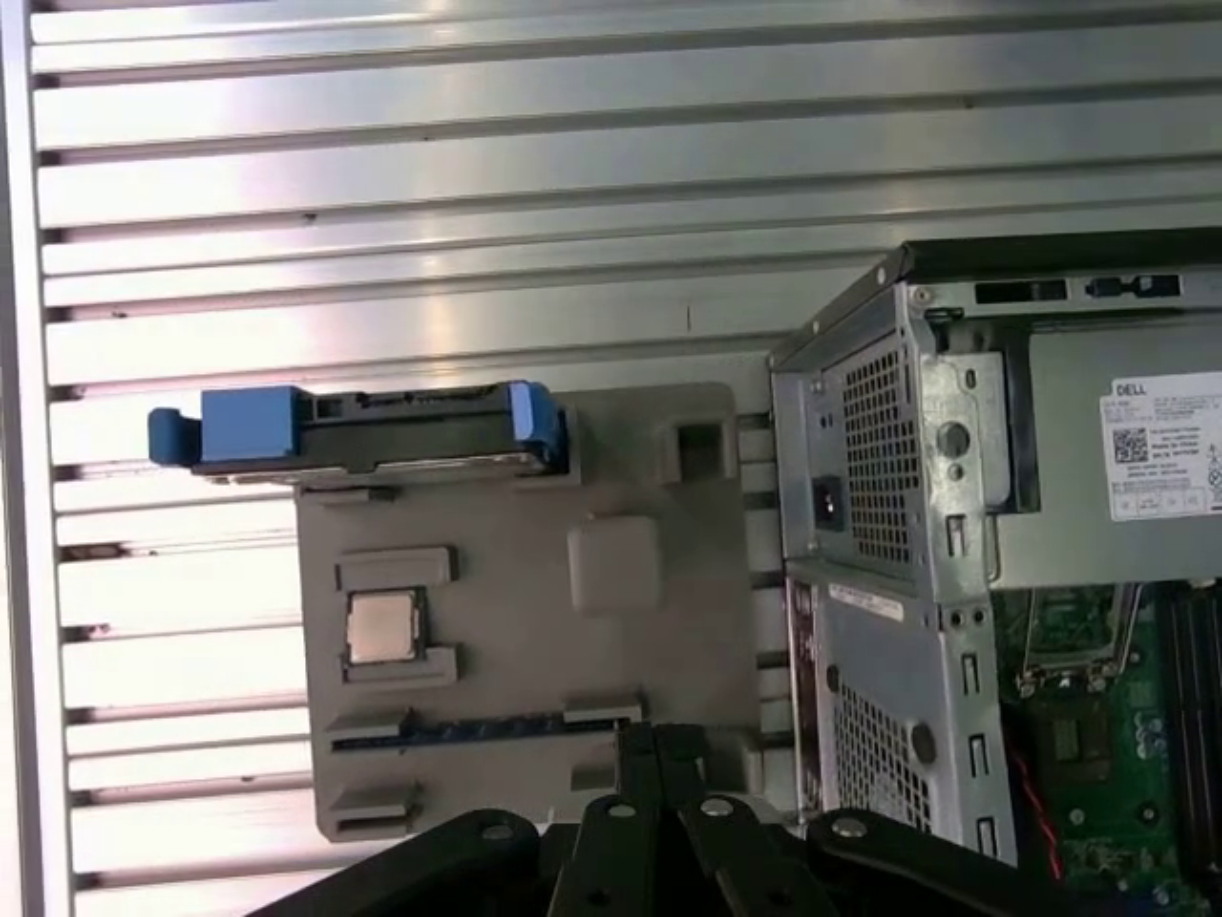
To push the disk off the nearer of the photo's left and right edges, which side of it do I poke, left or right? right
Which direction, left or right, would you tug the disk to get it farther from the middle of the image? left
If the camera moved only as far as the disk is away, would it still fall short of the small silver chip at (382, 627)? yes
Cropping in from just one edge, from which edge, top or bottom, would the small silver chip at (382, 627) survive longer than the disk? top
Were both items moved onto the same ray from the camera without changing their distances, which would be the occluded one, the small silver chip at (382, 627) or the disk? the small silver chip
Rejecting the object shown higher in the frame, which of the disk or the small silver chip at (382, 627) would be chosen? the small silver chip
